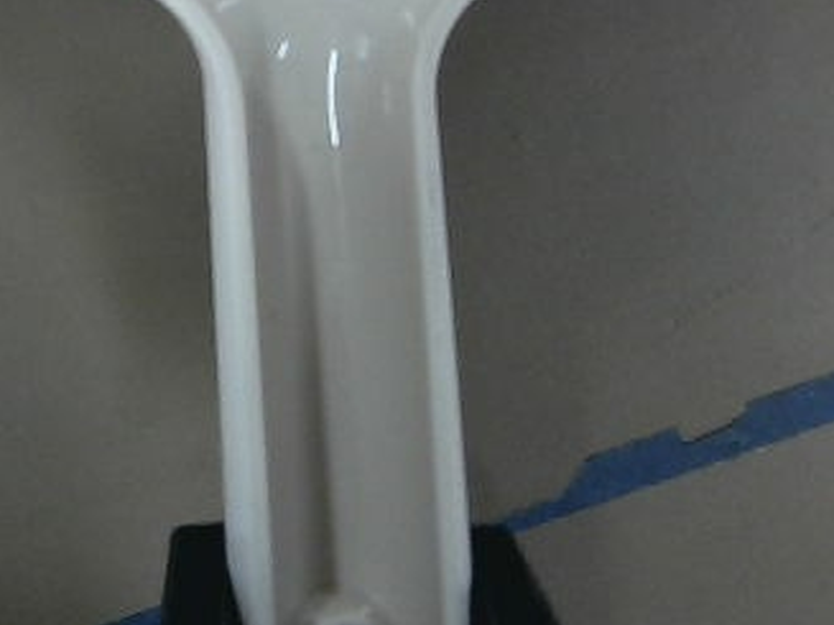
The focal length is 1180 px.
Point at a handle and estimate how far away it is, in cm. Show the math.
Position in the image: (348, 508)
Edges: (222, 395), (456, 380)
Size in pixels = sqrt((456 - 222)**2 + (395 - 380)**2) = 234 px
Real size ~ 2.9 cm
Depth = focal length * real size / size in pixels = 1180 * 2.9 / 234 = 14.6 cm
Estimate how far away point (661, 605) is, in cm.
24.8
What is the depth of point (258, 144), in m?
0.150
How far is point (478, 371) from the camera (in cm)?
24.2
